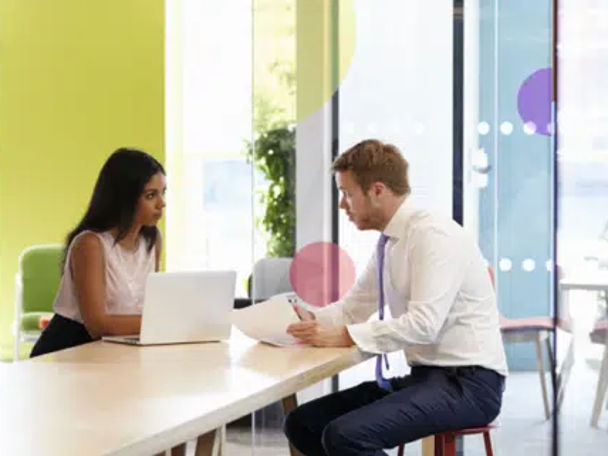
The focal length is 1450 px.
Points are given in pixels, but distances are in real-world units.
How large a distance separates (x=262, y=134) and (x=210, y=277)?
1.50 metres

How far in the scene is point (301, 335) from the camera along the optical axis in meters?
4.20

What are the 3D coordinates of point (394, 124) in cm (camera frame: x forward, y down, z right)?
(581, -42, 36)

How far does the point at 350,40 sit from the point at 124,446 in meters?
3.44

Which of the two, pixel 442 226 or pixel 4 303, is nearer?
pixel 442 226

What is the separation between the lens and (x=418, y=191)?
19.1 feet

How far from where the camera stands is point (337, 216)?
5819 millimetres

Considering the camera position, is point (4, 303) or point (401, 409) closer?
point (401, 409)

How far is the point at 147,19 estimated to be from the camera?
887cm

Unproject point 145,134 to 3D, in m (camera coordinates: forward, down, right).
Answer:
(8.91, -0.58, -0.97)

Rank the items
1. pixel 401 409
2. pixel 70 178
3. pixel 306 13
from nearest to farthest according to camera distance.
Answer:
pixel 401 409, pixel 306 13, pixel 70 178

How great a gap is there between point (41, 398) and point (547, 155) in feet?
10.3

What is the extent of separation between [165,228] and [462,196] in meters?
3.52

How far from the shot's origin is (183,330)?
14.4ft

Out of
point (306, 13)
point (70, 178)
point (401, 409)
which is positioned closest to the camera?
point (401, 409)

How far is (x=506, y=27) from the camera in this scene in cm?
584

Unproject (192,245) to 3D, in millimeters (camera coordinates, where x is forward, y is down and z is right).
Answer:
(9010, 106, -692)

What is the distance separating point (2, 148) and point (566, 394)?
4581mm

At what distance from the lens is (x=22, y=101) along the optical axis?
9055 mm

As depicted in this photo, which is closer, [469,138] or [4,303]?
[469,138]

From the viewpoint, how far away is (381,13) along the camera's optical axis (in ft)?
19.0

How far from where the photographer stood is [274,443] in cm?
587

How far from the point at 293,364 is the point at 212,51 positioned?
5336mm
